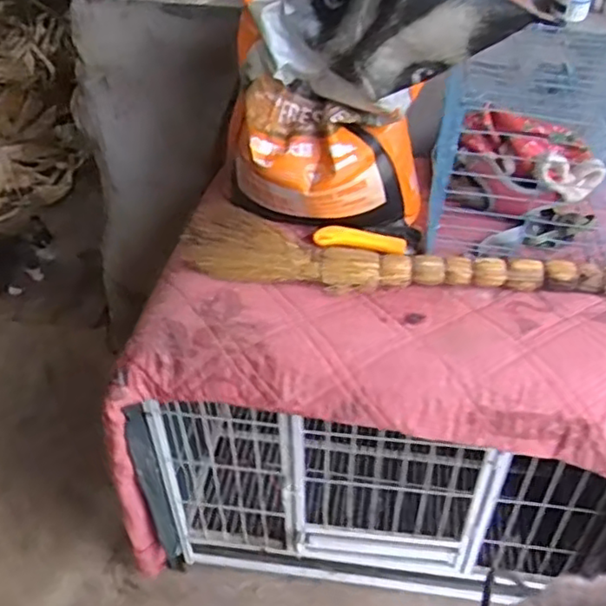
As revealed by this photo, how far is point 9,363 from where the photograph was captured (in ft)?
5.907

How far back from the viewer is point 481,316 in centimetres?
89.9

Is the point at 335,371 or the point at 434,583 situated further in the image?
the point at 434,583

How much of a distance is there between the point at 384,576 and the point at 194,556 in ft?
1.264

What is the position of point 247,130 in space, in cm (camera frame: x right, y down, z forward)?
(-8.1, -25.1, 93.4)

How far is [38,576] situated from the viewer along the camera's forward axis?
143.8 cm

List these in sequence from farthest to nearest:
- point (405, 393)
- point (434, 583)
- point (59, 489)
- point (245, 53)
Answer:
point (59, 489)
point (434, 583)
point (245, 53)
point (405, 393)

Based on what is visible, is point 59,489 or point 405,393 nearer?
point 405,393

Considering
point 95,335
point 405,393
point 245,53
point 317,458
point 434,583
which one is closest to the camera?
point 405,393

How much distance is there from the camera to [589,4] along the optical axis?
1.092 m

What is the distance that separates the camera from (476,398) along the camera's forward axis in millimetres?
827

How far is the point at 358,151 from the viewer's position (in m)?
0.933

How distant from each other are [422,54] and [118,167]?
0.887 metres

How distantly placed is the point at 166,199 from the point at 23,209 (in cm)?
91.5

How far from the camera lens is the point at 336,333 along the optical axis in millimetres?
873

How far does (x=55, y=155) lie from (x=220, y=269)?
5.310 ft

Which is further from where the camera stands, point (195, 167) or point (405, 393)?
point (195, 167)

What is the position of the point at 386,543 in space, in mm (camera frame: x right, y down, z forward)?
(155, 442, 1195)

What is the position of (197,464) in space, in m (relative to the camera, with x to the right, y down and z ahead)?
(-0.187, 0.287, 1.179)

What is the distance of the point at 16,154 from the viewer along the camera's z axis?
7.354 ft

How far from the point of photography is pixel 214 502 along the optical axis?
1.219 meters

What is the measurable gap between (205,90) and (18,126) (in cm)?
138.6

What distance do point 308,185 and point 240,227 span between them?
134 millimetres
